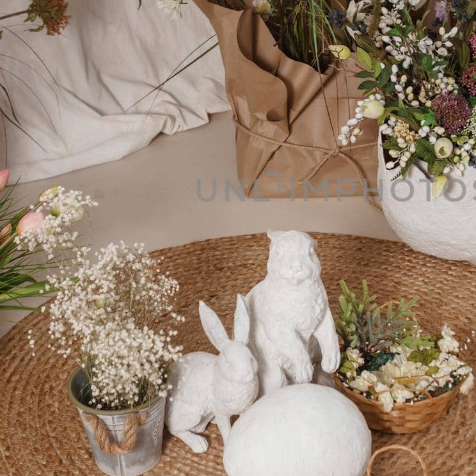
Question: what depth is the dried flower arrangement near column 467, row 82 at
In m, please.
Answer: 2.08 metres.

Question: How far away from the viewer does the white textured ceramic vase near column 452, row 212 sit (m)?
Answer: 2.11 metres.

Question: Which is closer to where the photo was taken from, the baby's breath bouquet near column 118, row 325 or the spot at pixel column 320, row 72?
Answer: The baby's breath bouquet near column 118, row 325.

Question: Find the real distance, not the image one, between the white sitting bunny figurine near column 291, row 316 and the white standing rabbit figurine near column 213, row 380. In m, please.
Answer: 0.12 metres.

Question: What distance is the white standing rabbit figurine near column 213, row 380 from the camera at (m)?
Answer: 1.81 metres.

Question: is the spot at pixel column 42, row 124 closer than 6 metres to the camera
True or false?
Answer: True.

